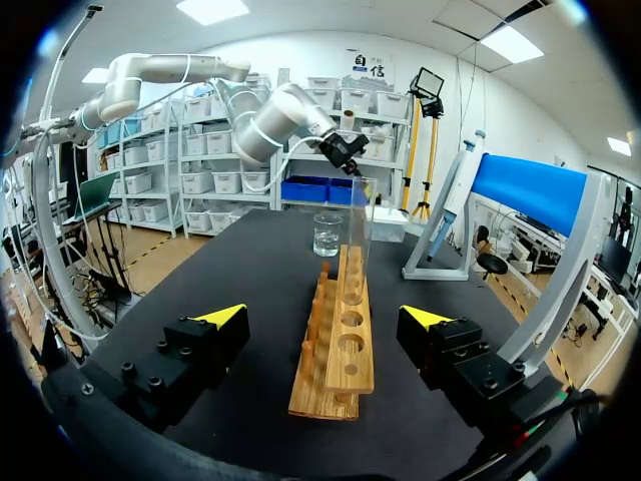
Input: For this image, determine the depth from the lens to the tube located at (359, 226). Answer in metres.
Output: 0.176
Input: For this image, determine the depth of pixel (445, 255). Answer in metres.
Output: 0.515
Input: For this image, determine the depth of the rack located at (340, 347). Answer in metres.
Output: 0.158
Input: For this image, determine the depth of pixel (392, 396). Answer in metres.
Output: 0.174
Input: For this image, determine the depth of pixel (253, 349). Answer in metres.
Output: 0.230
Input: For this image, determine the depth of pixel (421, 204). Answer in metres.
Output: 1.905
